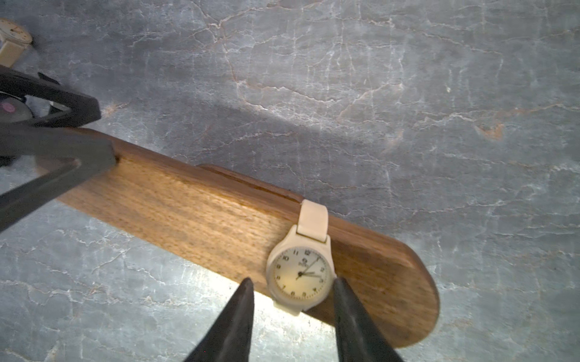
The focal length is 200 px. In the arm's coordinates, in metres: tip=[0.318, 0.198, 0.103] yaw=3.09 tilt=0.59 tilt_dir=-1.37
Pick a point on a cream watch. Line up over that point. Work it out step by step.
Cream watch: pixel (299, 272)
Spot straight below the gripper: (292, 291)
Error right in the picture ≈ 0.003 m
Error up in the picture ≈ 0.010 m
Picture right, in the arm's axes = (cos(yaw), sin(yaw)) = (cos(3.09), sin(3.09)) = (-0.999, 0.052)
Picture up, in the arm's axes = (-sin(yaw), cos(yaw)) = (-0.052, -0.999)
Move = error right * picture right + error up * picture up = 0.003 * (-0.999, 0.052) + 0.010 * (-0.052, -0.999) = (-0.004, -0.010) m
Target = tip + move = (0.318, 0.198) + (-0.004, -0.010) = (0.314, 0.188) m
Distance to move = sqrt((-0.004)^2 + (-0.010)^2) = 0.011 m
Lined up before moving (within 0.02 m)? 0.011 < 0.02, so yes
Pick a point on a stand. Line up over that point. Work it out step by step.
Stand: pixel (201, 216)
Spot straight below the gripper: (292, 291)
Error right in the picture ≈ -0.049 m
Error up in the picture ≈ 0.032 m
Picture right, in the arm's axes = (cos(yaw), sin(yaw)) = (cos(3.09), sin(3.09)) = (-0.999, 0.052)
Picture up, in the arm's axes = (-sin(yaw), cos(yaw)) = (-0.052, -0.999)
Move = error right * picture right + error up * picture up = -0.049 * (-0.999, 0.052) + 0.032 * (-0.052, -0.999) = (0.047, -0.035) m
Target = tip + move = (0.318, 0.198) + (0.047, -0.035) = (0.365, 0.163) m
Distance to move = sqrt(0.047^2 + (-0.035)^2) = 0.059 m
Lined up before moving (within 0.02 m)? 0.059 >= 0.02, so no
